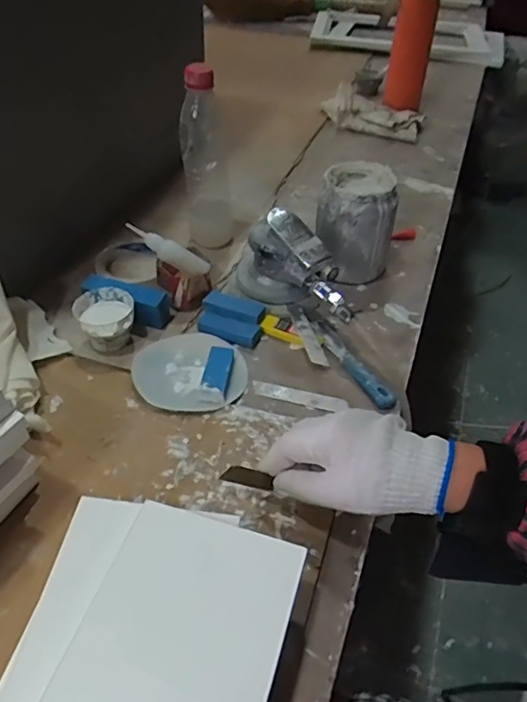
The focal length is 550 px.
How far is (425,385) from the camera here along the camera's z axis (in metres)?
1.71

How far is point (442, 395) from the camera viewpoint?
1678 mm

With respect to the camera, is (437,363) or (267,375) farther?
(437,363)

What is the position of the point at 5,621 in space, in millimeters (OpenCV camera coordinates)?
(-184, 193, 391)

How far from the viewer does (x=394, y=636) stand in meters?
1.19

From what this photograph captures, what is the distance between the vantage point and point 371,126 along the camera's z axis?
3.453ft

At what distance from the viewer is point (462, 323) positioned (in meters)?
1.98

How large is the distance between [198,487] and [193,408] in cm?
8.9

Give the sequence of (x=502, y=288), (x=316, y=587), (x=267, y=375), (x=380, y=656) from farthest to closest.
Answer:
(x=502, y=288), (x=380, y=656), (x=267, y=375), (x=316, y=587)

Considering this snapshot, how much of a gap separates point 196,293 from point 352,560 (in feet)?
1.13

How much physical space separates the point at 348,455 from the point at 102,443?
0.24m

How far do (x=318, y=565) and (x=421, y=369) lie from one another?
1.42 metres

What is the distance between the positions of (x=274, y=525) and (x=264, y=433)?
0.305ft

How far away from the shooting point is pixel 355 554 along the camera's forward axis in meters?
0.44

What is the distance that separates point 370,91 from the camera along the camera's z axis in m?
1.22

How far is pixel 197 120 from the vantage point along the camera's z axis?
0.63 metres

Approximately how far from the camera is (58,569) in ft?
1.16

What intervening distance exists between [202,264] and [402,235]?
0.33 metres

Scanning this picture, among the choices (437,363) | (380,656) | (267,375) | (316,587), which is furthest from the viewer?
(437,363)

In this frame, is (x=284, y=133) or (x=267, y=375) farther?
(x=284, y=133)

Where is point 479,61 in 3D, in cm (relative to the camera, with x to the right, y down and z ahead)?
(59.1, -79.4, 150.2)

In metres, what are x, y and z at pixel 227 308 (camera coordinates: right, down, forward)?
(-0.042, -0.049, 0.629)

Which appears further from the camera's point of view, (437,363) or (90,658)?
(437,363)
